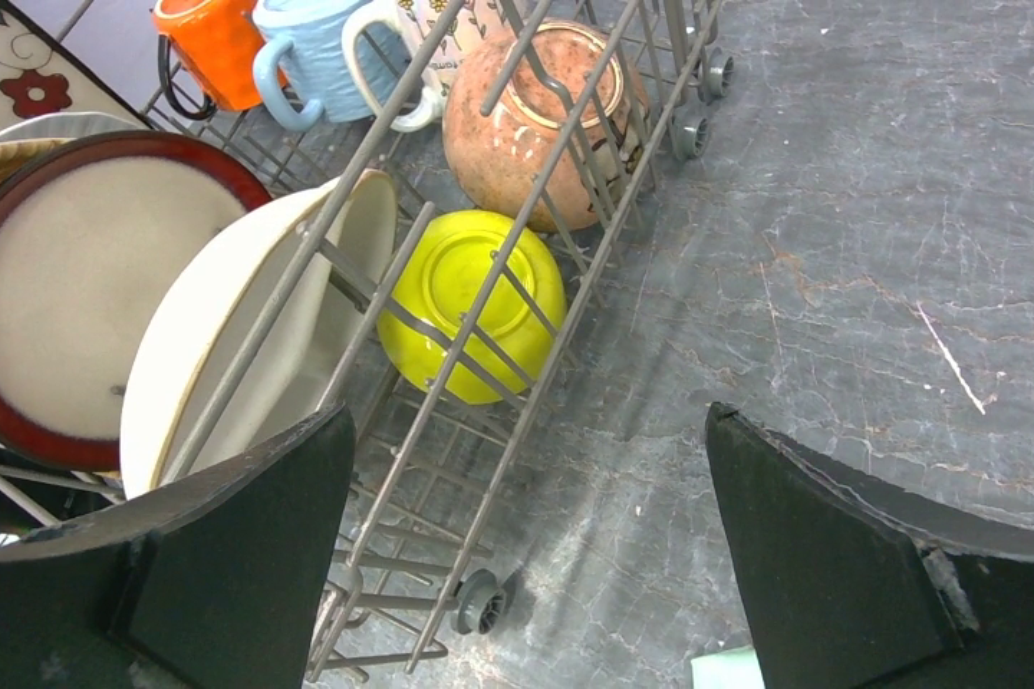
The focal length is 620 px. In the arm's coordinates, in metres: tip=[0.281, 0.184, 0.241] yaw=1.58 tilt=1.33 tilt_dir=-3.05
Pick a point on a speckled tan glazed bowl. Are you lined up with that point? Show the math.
Speckled tan glazed bowl: at (499, 144)
Where the gripper would land if lowered vertically: (668, 538)
Error right in the picture ≈ -0.055 m
Error up in the picture ≈ 0.194 m
Picture right, in the arm's axes = (cos(yaw), sin(yaw)) = (cos(1.58), sin(1.58)) = (-0.009, 1.000)
Picture up, in the arm's axes = (-sin(yaw), cos(yaw)) = (-1.000, -0.009)
Move = error right × picture right + error up × picture up = -0.055 × (-0.009, 1.000) + 0.194 × (-1.000, -0.009) = (-0.194, -0.057) m
Target = tip + move = (0.281, 0.184) + (-0.194, -0.057) = (0.087, 0.127) m
Distance to move = √((-0.194)² + (-0.057)²) = 0.202 m
Lined up (within 0.02 m)? 0.202 ≥ 0.02, so no
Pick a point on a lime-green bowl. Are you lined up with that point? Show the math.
Lime-green bowl: at (447, 269)
Where the gripper would land if lowered vertically: (668, 538)
Error right in the picture ≈ -0.083 m
Error up in the picture ≈ 0.122 m
Picture right, in the arm's axes = (cos(yaw), sin(yaw)) = (cos(1.58), sin(1.58)) = (-0.009, 1.000)
Picture up, in the arm's axes = (-sin(yaw), cos(yaw)) = (-1.000, -0.009)
Move = error right × picture right + error up × picture up = -0.083 × (-0.009, 1.000) + 0.122 × (-1.000, -0.009) = (-0.121, -0.084) m
Target = tip + move = (0.281, 0.184) + (-0.121, -0.084) = (0.160, 0.100) m
Distance to move = √((-0.121)² + (-0.084)²) = 0.147 m
Lined up (within 0.02 m)? 0.147 ≥ 0.02, so no
